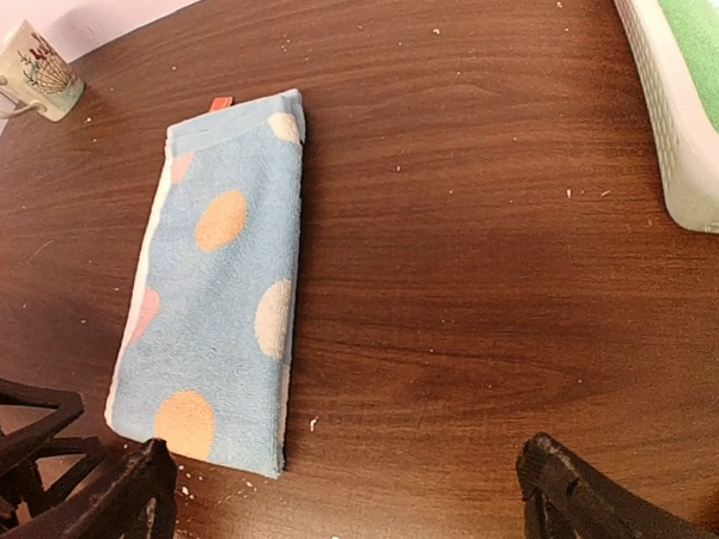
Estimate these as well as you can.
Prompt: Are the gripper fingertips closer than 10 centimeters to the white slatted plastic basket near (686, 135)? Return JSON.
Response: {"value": false}

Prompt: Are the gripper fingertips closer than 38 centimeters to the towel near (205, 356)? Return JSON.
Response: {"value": true}

